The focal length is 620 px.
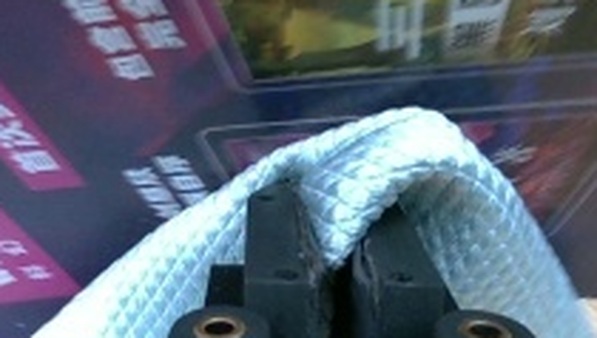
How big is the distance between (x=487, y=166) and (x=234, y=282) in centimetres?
4.4

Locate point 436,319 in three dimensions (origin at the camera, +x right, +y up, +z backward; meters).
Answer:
(0.017, -0.019, -0.077)

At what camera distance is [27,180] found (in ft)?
0.403

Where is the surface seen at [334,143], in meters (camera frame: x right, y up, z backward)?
(0.006, 0.004, -0.102)

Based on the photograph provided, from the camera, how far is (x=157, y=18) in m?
0.100

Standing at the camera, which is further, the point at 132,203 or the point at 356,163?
the point at 132,203

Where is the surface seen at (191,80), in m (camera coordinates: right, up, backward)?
(-0.019, 0.015, -0.109)

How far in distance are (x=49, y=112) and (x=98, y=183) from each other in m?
0.024

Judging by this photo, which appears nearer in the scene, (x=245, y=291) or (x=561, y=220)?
(x=245, y=291)

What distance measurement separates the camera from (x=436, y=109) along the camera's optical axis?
10.5 centimetres

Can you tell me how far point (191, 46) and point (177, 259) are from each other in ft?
0.117

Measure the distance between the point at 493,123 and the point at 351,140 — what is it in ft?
0.089

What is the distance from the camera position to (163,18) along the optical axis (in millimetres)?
100

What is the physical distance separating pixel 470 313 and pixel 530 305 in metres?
0.040

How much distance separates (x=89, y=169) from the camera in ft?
0.405

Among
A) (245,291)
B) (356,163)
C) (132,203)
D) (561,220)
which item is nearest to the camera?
(245,291)

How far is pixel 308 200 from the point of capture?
0.325 ft

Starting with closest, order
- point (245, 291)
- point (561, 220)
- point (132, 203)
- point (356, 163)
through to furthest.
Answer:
1. point (245, 291)
2. point (356, 163)
3. point (132, 203)
4. point (561, 220)

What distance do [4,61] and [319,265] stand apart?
0.063 m

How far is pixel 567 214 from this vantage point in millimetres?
159

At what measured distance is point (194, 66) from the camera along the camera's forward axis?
0.107m

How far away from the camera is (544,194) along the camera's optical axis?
0.501 feet
